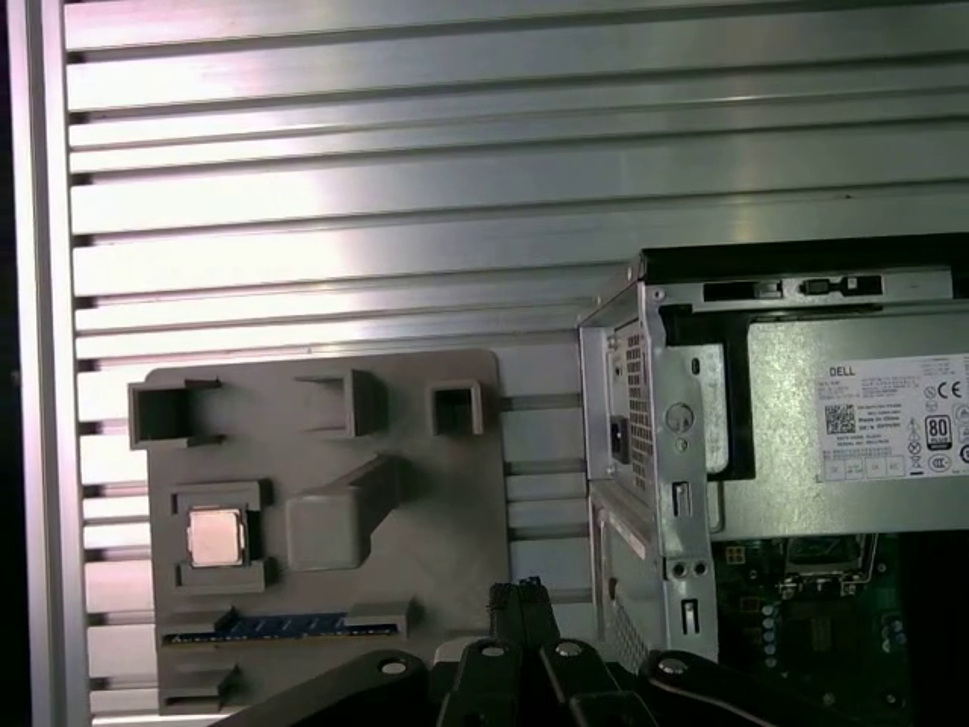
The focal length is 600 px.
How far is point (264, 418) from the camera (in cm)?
36.7
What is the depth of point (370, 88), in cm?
38.0
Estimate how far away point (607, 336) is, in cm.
34.3
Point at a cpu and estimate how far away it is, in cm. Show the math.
Location: (215, 536)
Edge pixels: (216, 508), (216, 567)
Span in the image = 567 - 508 = 59 px
Actual span ≈ 3.5 cm
Distance = focal length × actual span / span in the image = 600 × 3.5 / 59 = 35.6 cm
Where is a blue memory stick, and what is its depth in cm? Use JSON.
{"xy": [305, 623], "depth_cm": 35.0}
